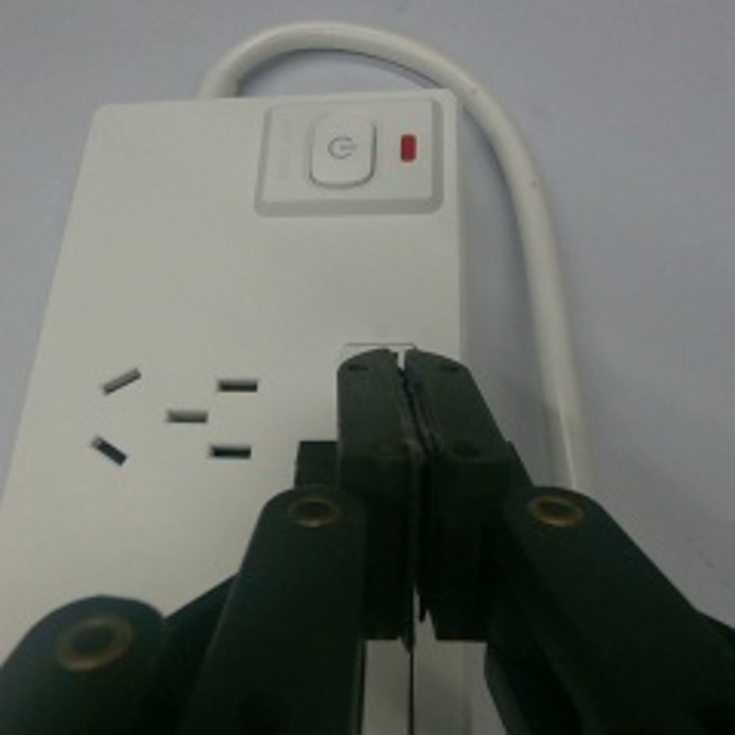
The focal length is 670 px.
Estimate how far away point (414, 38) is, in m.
0.18
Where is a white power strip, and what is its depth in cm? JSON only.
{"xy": [261, 252], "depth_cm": 13.5}
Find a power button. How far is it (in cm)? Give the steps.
Pixel: (341, 163)
Edges: (314, 149), (372, 153)
Apparent span = √((372 - 314)² + (153 - 149)²) = 58 px
True span ≈ 1.2 cm
Depth = focal length × true span / apparent span = 670 × 1.2 / 58 = 13.9 cm
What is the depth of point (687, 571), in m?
0.12
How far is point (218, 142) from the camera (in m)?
0.15
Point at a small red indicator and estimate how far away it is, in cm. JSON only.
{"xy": [408, 139], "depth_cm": 13.7}
